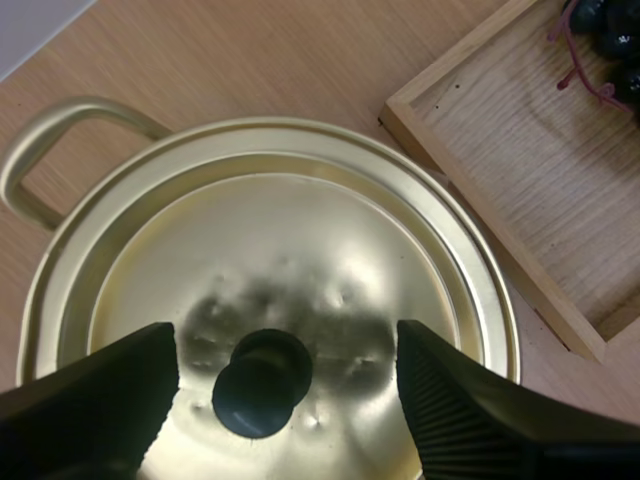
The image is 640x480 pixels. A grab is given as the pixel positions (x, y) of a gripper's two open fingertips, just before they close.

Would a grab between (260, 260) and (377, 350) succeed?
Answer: No

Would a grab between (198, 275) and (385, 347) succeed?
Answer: No

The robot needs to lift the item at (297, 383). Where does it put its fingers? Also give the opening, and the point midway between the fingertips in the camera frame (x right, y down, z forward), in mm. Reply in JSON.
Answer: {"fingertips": [[210, 328], [329, 418]], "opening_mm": 48, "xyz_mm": [-19, 43, 126]}

